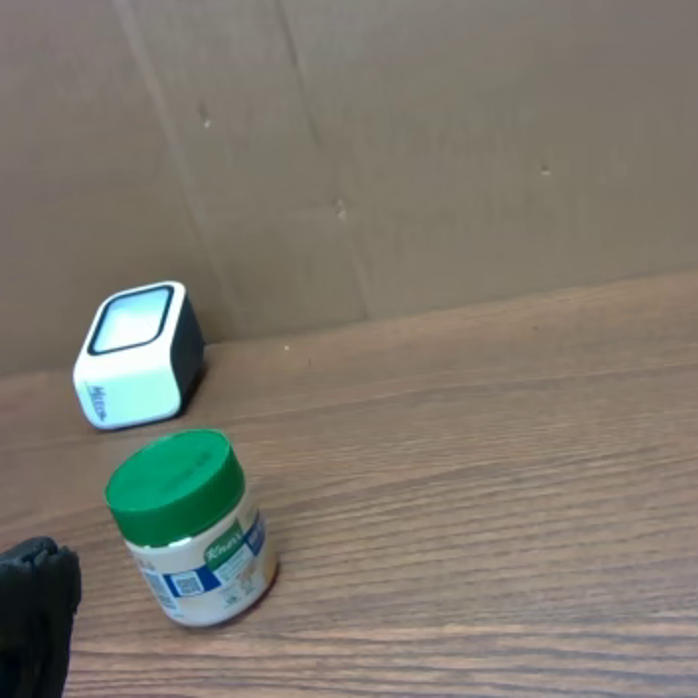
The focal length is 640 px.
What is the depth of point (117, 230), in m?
0.656
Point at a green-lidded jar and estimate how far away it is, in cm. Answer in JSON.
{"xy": [188, 519], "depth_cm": 30.6}
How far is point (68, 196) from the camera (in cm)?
64.6
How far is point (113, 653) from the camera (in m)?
0.337
